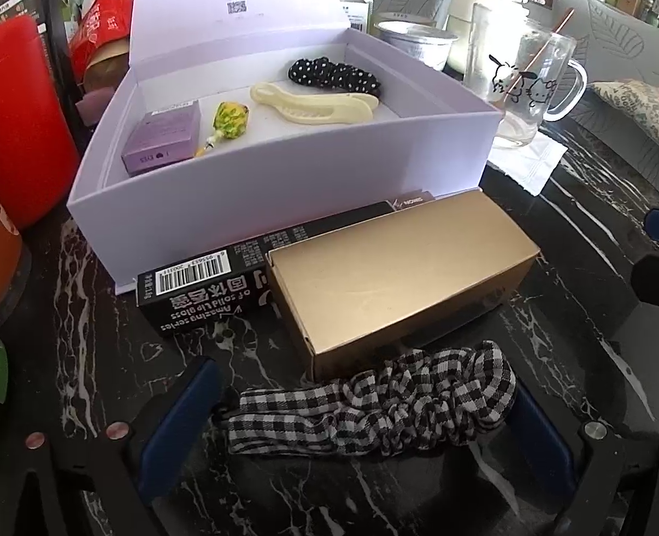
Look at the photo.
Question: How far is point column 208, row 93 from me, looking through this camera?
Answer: about 285 millimetres

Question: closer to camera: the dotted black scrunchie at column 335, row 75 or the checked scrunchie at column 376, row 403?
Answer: the checked scrunchie

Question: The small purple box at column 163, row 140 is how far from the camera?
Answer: about 191 millimetres

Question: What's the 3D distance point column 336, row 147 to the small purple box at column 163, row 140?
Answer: about 129 millimetres

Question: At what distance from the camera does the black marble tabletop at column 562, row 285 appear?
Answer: about 153 millimetres

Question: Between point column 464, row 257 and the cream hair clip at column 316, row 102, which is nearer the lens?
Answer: point column 464, row 257

